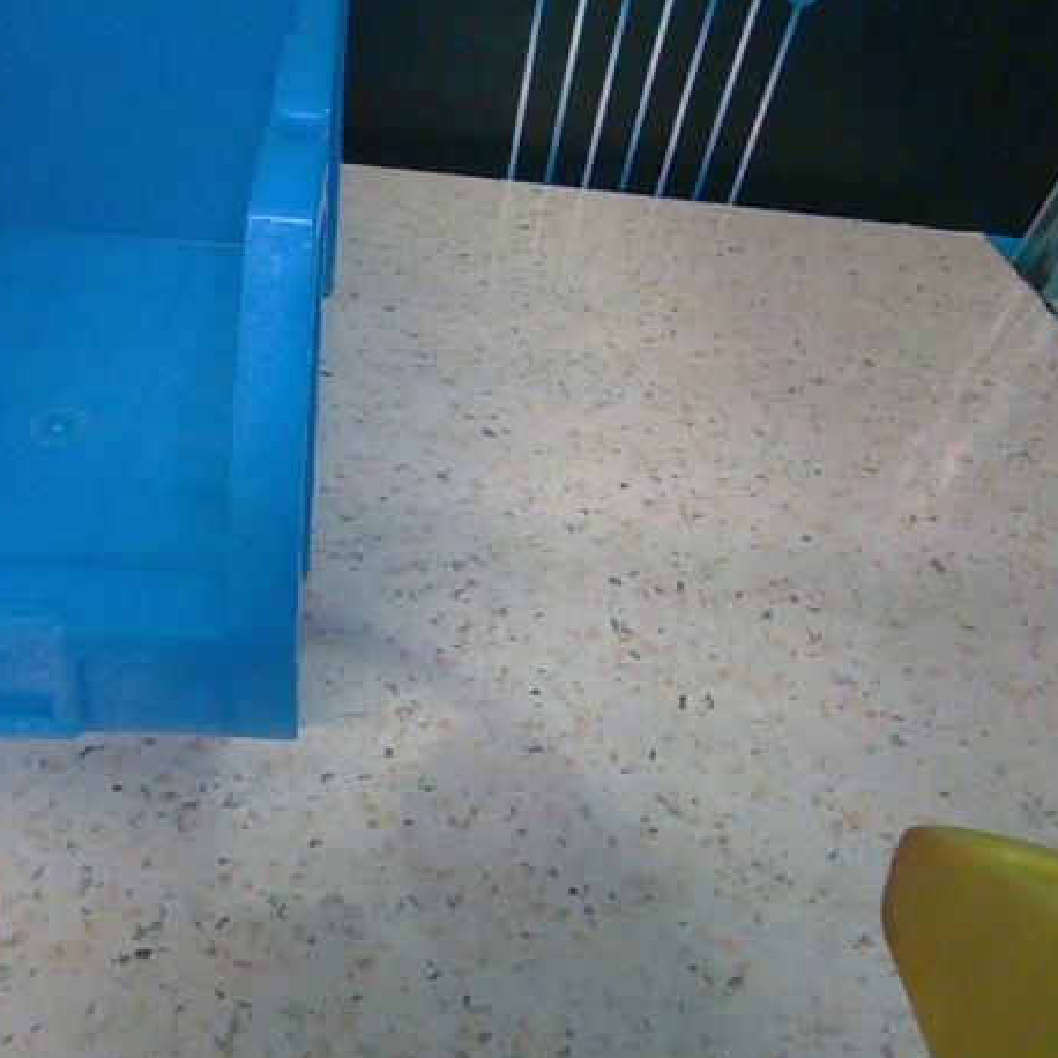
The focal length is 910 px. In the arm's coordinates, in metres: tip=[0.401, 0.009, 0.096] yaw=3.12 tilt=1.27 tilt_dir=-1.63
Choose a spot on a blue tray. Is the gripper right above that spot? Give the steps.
Blue tray: at (10, 222)
Going straight down, the gripper lands: below the picture
Offset right in the picture ≈ -0.145 m
Offset up in the picture ≈ 0.271 m
Picture right, in the arm's axes = (cos(yaw), sin(yaw)) = (cos(3.12), sin(3.12)) = (-1.000, 0.022)
Picture up, in the arm's axes = (-sin(yaw), cos(yaw)) = (-0.022, -1.000)
Move = offset right × picture right + offset up × picture up = -0.145 × (-1.000, 0.022) + 0.271 × (-0.022, -1.000) = (0.139, -0.274) m
New position = tip + move = (0.401, 0.009) + (0.139, -0.274) = (0.540, -0.265) m
Distance to move = √(0.139² + (-0.274)²) = 0.307 m
Lined up (within 0.02 m)? 0.307 ≥ 0.02, so no
